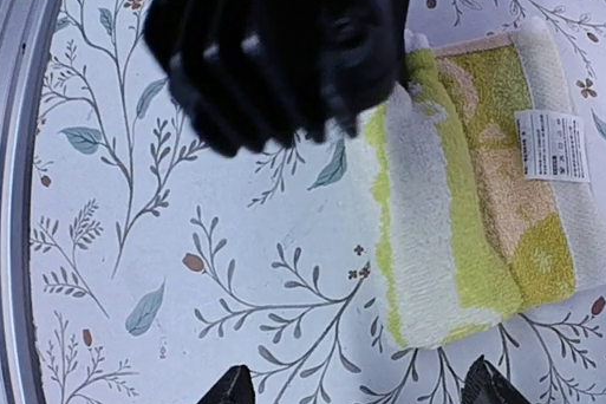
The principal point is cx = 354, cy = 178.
How is the white label positioned relative to the gripper's fingertips? Answer with x, y, z in cm, where the camera axes are x right, y down, z forward.
8.5, -6.7, 6.7
